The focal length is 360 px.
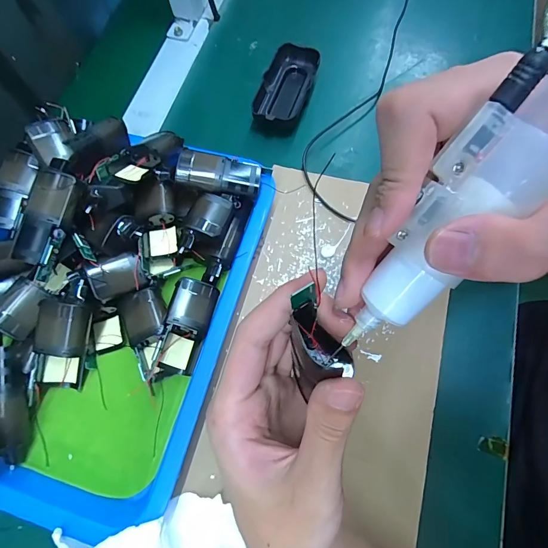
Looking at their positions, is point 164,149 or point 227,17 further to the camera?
point 227,17

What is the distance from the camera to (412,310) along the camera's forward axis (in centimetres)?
13.9

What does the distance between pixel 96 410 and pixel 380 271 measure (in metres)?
0.271

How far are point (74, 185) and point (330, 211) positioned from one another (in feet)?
0.744

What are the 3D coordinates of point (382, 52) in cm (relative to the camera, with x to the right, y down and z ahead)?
(13.1, -26.8, 43.3)

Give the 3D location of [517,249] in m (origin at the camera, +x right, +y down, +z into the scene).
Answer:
(0.073, -0.007, 0.107)

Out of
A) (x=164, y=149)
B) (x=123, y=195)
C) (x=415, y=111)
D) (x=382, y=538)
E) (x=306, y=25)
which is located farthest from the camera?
(x=306, y=25)

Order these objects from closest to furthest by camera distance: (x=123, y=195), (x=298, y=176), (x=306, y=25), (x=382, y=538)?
(x=382, y=538) < (x=123, y=195) < (x=298, y=176) < (x=306, y=25)

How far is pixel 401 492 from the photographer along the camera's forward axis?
0.269 meters

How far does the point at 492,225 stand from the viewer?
0.362 feet

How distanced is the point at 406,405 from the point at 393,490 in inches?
2.48

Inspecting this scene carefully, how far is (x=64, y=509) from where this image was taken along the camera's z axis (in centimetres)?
24.9

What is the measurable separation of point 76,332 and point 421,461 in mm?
288

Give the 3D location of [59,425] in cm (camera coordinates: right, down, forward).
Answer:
(-17.7, 12.5, 29.5)

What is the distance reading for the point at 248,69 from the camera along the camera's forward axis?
450 mm

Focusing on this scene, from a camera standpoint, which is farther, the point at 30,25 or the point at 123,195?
the point at 30,25

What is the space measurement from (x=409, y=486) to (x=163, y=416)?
197 mm

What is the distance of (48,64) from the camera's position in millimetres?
1133

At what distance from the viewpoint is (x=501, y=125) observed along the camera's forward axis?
0.113 metres

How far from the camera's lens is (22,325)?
0.283 m

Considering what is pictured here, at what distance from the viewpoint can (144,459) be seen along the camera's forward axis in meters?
0.279

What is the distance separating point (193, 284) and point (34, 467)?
0.613ft

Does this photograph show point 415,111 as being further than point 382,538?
No
